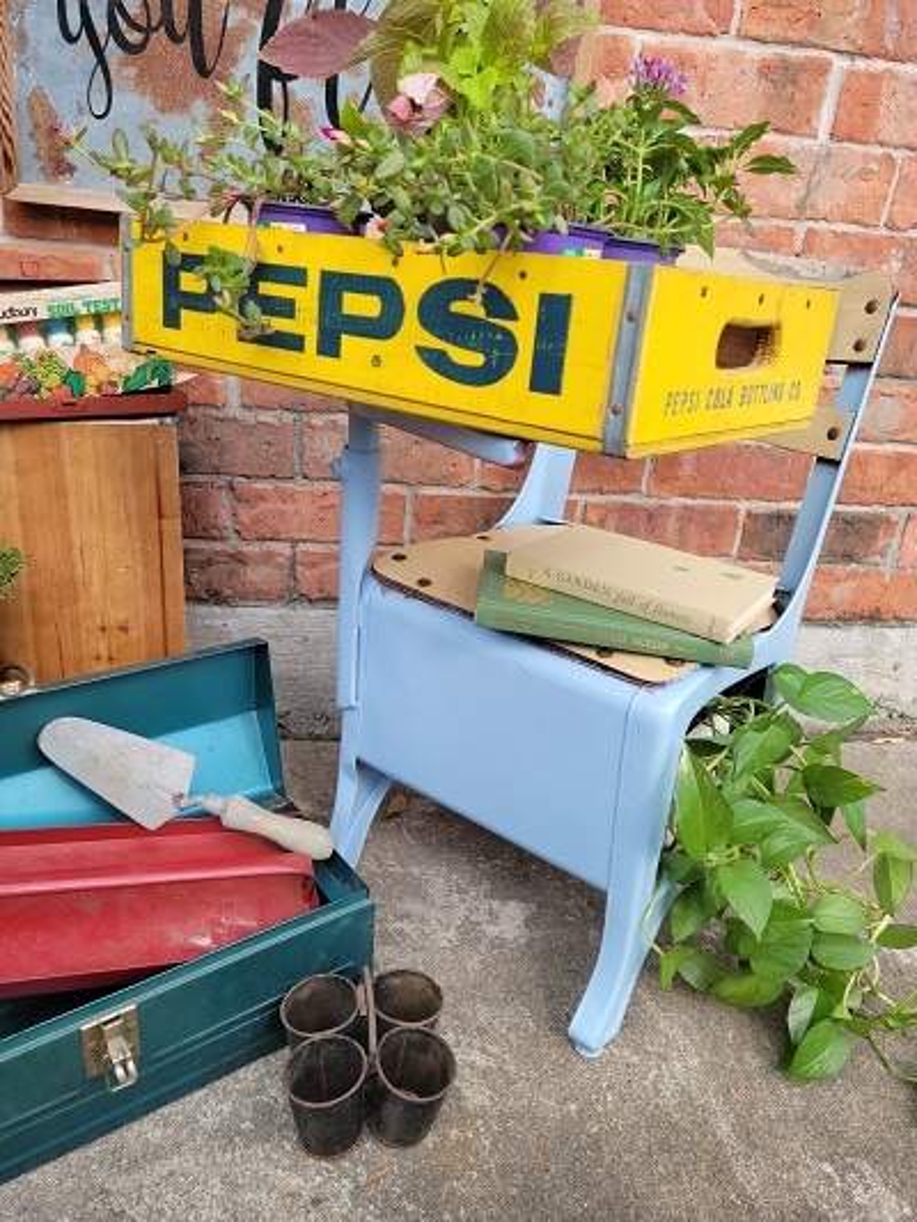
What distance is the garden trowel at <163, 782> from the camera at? approximately 45.4 inches
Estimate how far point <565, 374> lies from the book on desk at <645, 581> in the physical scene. approximately 11.6 inches
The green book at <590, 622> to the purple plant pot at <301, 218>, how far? approximately 15.1 inches
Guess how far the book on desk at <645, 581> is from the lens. approximately 43.0 inches
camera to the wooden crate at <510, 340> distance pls approximately 33.9 inches
